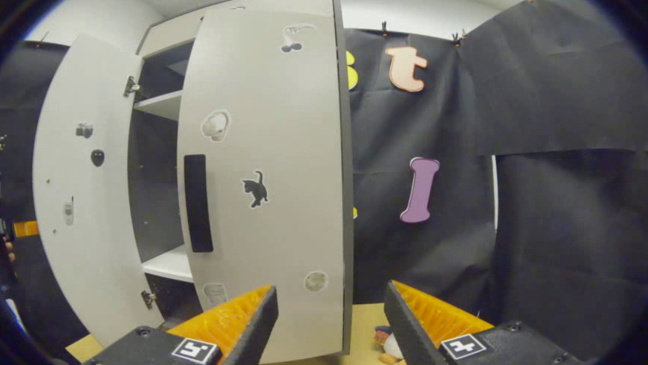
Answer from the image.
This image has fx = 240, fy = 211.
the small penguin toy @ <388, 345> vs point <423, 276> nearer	small penguin toy @ <388, 345>
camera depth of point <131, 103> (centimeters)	39
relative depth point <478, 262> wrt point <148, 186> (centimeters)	38
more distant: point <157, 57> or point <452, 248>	point <452, 248>
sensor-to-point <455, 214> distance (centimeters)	92
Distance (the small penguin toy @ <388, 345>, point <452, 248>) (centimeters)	61
